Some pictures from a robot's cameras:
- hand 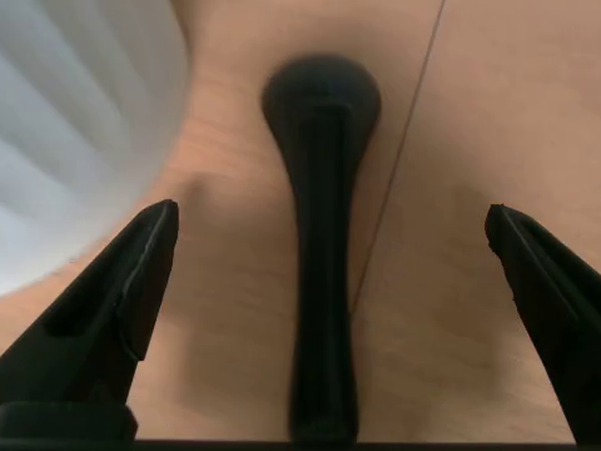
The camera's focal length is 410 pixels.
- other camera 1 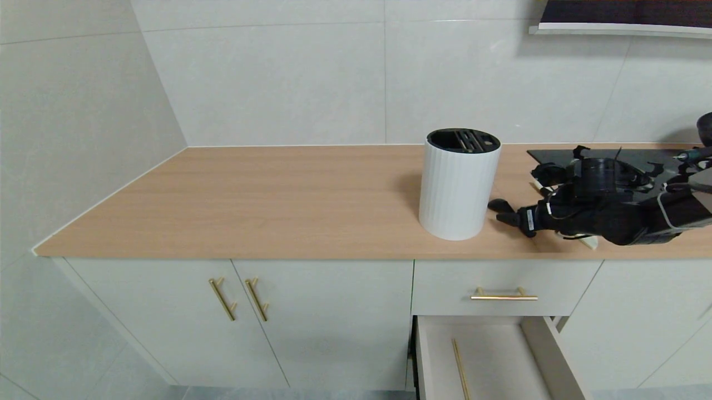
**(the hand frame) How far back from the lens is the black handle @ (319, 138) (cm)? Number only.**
16.6

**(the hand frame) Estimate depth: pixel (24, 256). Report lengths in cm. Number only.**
15.2

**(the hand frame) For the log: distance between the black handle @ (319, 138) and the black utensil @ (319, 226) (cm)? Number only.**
3.6

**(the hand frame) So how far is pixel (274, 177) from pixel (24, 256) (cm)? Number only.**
9.8

